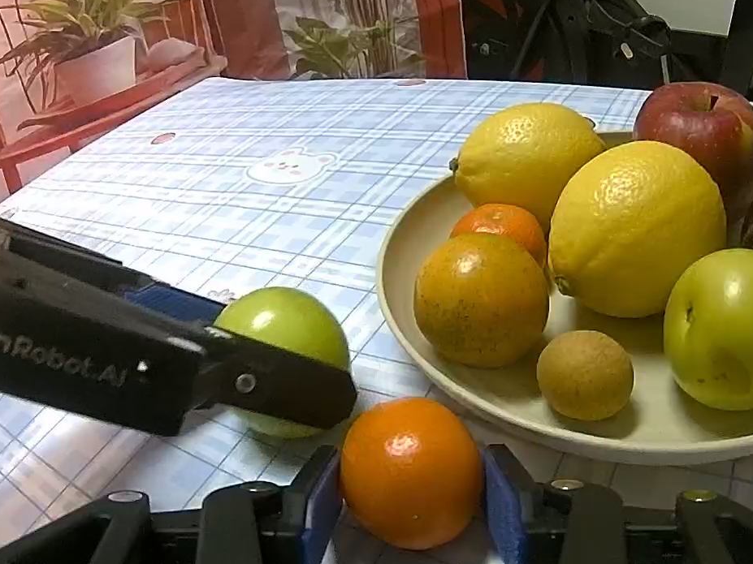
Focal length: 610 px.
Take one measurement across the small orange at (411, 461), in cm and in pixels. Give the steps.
Physical size ~ 3.5 cm
Edges: (411, 398), (411, 549)
Size in the image = 549 - 398 = 151 px
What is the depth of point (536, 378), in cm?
18.8
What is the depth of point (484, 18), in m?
1.203
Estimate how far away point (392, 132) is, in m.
0.393
